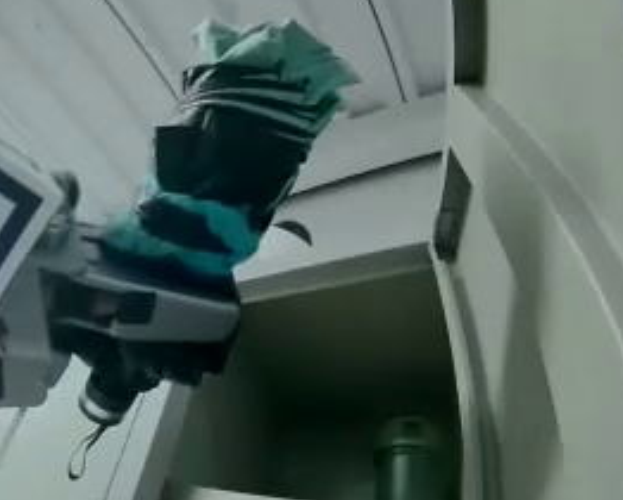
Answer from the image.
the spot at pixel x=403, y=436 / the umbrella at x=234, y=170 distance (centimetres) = 36.9
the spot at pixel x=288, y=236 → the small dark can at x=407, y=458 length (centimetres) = 29.5
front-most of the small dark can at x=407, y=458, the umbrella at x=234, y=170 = umbrella
